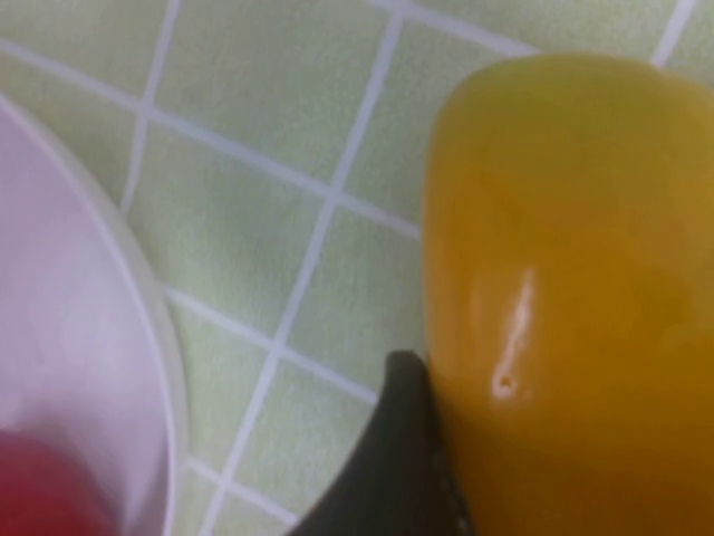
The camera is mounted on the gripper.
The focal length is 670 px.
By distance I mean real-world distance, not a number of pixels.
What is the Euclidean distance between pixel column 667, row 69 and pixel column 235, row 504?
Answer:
15.1 cm
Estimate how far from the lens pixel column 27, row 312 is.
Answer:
18.9 cm
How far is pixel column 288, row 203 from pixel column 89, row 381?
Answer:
7.5 cm
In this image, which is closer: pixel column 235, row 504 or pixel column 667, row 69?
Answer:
Pixel column 667, row 69
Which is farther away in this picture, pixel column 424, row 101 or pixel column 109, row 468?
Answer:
Pixel column 109, row 468
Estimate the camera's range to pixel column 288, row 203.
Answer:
16.9 cm
